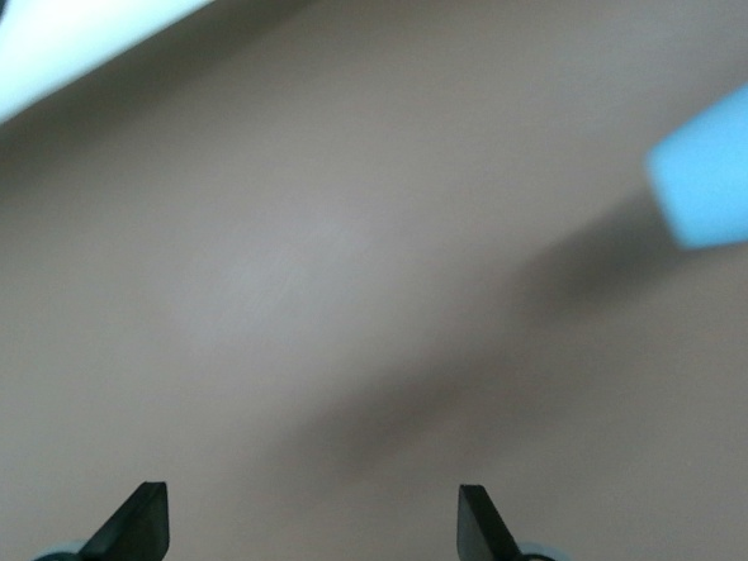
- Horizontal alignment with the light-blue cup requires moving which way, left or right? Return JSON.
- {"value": "right"}
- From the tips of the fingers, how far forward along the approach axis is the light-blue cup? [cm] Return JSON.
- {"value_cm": 14.1}
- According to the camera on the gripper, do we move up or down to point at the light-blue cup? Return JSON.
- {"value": "up"}
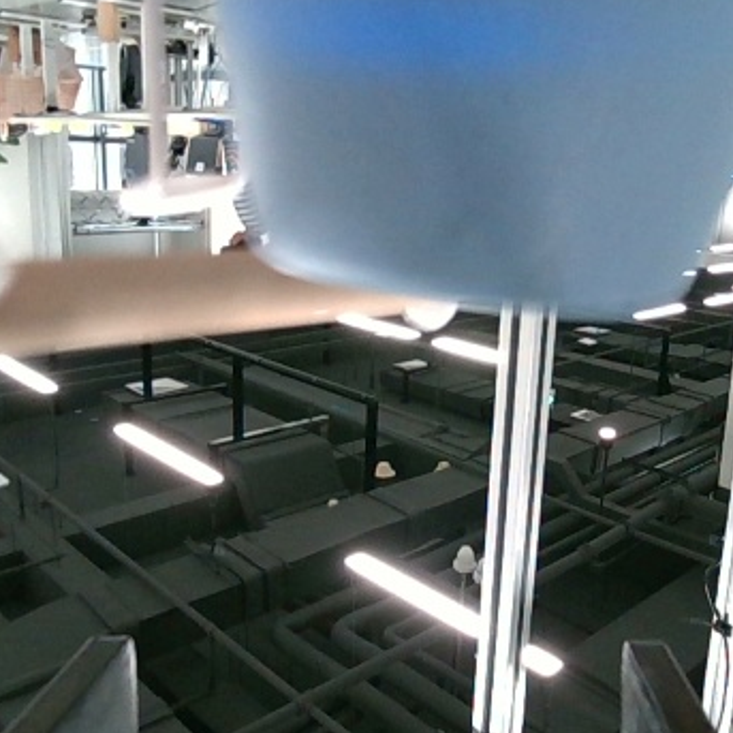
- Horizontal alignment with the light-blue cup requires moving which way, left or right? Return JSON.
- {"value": "right"}
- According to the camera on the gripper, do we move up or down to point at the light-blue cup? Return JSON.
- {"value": "up"}
